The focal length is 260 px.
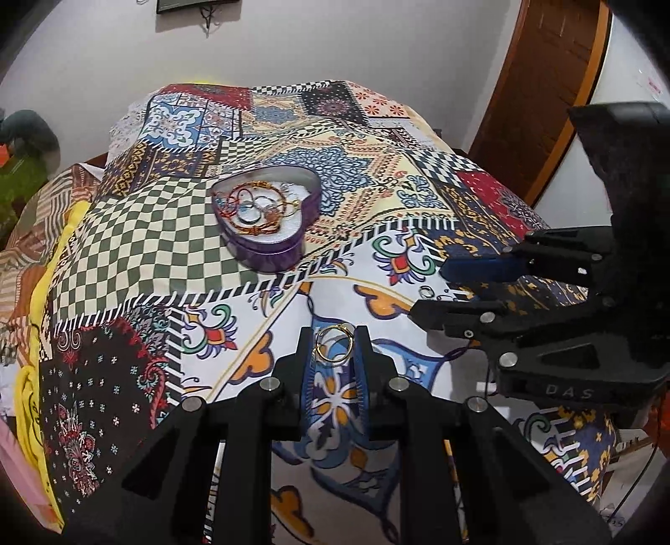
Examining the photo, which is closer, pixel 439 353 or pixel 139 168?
pixel 439 353

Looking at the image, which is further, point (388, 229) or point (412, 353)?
point (388, 229)

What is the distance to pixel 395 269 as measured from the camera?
6.60 inches

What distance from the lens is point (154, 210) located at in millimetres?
212

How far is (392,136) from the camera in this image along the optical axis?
1.802 feet

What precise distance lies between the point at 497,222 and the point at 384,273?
7.50 inches

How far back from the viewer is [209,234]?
21.5 cm

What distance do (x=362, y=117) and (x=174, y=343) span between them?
642 mm

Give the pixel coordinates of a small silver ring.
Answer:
[426, 292]

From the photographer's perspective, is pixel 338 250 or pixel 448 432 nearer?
pixel 448 432

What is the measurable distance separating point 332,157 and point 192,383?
0.277 metres

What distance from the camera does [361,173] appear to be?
10.73 inches

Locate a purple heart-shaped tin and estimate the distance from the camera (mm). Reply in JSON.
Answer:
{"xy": [268, 247], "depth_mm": 183}

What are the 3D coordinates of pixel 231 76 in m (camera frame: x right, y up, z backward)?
(-0.526, 0.977, -0.950)

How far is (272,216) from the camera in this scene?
205 mm

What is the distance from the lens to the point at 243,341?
0.155m

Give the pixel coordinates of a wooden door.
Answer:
[545, 84]

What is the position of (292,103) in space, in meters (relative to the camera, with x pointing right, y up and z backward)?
(-0.118, 0.458, -0.595)

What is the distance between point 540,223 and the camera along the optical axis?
0.900 ft

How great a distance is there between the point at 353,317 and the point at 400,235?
77 millimetres
